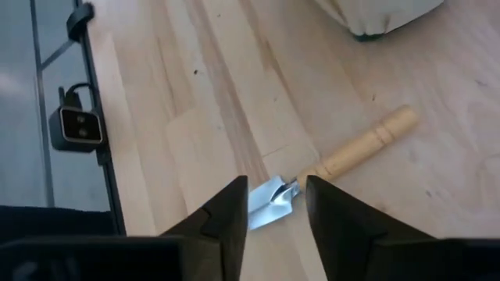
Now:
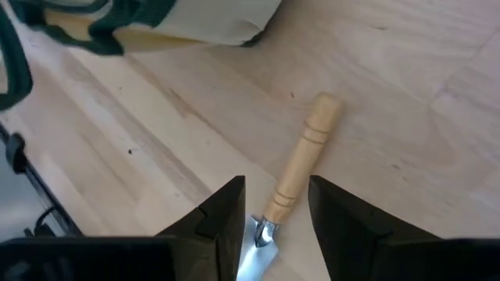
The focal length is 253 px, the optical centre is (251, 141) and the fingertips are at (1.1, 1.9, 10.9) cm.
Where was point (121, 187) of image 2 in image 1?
[168, 97]
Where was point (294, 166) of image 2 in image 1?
[351, 150]
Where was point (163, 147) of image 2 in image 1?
[230, 82]
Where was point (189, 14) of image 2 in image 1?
out of view
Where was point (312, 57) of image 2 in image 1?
[407, 76]
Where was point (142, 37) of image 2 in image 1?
out of view
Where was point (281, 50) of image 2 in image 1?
[384, 58]
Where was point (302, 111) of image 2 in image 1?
[375, 114]
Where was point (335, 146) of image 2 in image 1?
[388, 154]
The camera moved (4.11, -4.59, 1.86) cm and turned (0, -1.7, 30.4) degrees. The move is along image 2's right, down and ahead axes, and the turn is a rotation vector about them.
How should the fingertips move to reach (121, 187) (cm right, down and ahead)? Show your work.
In image 1: (168, 97)
Lens distortion: small
With the camera's turn undone = (168, 97) rotated by (0, 1.7, -30.4) degrees = (165, 143)
Disparity in x = 165 - 121 = 44 px
Pixels from centre = 165 - 251 = -86 px
Depth = (focal length · move right - pixels from centre · move ahead) / disparity = (253 · 4.11 - (-86) · 1.86) / 44 = (1039.83 - (-159.96)) / 44 = 1199.79 / 44 = 27.3 cm
Right of the camera ≈ -14.2 cm
Down from the camera ≈ 5.0 cm
From the fingertips = (right, down, depth) - fingertips = (-14.2, 5.0, 27.3) - (1.1, 1.9, 10.9) = (-15.3, 3.1, 16.4) cm
Between the fingers? no
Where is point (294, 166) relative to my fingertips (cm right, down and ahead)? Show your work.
In image 1: (351, 150)
Lens distortion: small
With the camera's turn undone = (351, 150) rotated by (0, 1.7, -30.4) degrees = (350, 96)
Disparity in y = 96 - 166 = -70 px
Pixels from centre = 96 - 141 = -45 px
Depth = (focal length · move down - pixels from centre · move ahead) / disparity = (253 · (-4.59) - (-45) · 1.86) / (-70) = (-1161.27 - (-83.7)) / (-70) = -1077.57 / (-70) = 15.4 cm
Right of the camera = (x - centre x) · depth / focal length = (294 - 251) · 15.4 / 253 = 2.6 cm
Down from the camera = (y - centre y) · depth / focal length = (166 - 141) · 15.4 / 253 = 1.5 cm
From the fingertips = (right, down, depth) - fingertips = (2.6, 1.5, 15.4) - (1.1, 1.9, 10.9) = (1.5, -0.4, 4.5) cm
Between the fingers? no
